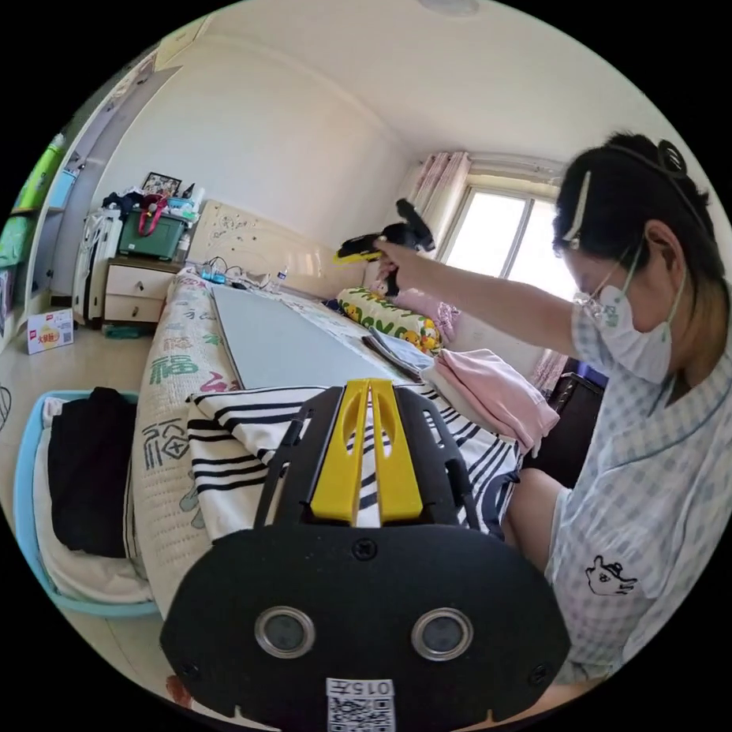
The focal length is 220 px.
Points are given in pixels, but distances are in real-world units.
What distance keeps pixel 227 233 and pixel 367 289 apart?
178.8cm

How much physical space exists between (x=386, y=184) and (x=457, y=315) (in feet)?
7.98

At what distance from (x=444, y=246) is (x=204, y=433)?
3.36m

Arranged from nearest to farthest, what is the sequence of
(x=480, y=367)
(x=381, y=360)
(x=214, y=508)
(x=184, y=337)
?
1. (x=214, y=508)
2. (x=184, y=337)
3. (x=480, y=367)
4. (x=381, y=360)

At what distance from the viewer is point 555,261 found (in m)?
1.83

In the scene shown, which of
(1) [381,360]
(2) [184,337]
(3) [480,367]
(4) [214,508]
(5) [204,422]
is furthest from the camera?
(1) [381,360]

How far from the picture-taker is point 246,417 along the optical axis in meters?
0.29

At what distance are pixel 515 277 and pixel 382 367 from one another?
2316mm

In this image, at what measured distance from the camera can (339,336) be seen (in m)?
1.28

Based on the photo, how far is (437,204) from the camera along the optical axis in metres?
2.47

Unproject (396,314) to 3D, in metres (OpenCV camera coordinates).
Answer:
(0.288, -0.497, 2.079)

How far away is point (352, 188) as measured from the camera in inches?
100.92

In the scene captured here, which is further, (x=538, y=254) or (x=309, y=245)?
(x=309, y=245)

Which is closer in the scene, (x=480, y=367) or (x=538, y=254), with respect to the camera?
(x=480, y=367)

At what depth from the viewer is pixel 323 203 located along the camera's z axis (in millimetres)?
2450

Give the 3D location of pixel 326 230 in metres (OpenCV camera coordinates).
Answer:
(-0.551, -1.849, 2.691)

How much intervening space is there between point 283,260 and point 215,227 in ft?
3.08

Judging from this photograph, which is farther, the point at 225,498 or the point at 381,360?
the point at 381,360

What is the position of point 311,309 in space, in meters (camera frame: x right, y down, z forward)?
(-0.500, -0.515, 1.948)

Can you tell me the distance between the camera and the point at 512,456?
0.46 meters

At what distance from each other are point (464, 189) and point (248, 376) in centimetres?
380.8

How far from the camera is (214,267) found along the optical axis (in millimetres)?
1567

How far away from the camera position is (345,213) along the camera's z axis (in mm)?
2724
